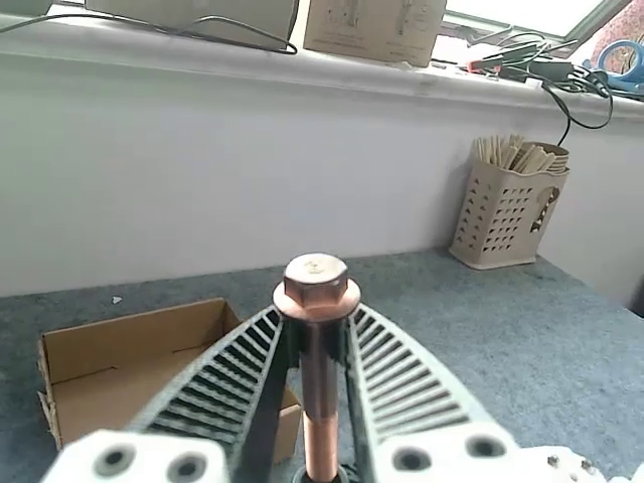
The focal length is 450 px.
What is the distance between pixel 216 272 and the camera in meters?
0.566

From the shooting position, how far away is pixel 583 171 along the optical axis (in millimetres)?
793

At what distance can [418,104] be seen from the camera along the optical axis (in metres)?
0.588

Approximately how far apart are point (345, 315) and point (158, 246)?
44.3cm

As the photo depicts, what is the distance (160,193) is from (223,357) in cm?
41.8

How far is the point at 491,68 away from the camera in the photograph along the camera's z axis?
0.675 metres

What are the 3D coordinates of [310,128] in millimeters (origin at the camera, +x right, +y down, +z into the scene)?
(-13, -132, 534)

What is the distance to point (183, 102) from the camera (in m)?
0.456

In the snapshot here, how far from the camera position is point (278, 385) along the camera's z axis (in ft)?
0.366

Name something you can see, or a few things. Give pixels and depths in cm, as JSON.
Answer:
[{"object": "bolt", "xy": [315, 287], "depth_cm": 11.5}]

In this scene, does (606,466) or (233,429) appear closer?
(233,429)

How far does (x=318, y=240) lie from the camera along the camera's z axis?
0.617m

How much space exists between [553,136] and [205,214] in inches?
22.52

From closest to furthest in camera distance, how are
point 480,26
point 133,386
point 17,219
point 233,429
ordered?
point 233,429 < point 133,386 < point 17,219 < point 480,26

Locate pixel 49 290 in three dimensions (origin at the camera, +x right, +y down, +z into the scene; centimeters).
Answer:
(-28.6, 5.2, 48.1)

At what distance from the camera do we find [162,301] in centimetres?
49.9

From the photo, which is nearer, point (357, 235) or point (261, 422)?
point (261, 422)
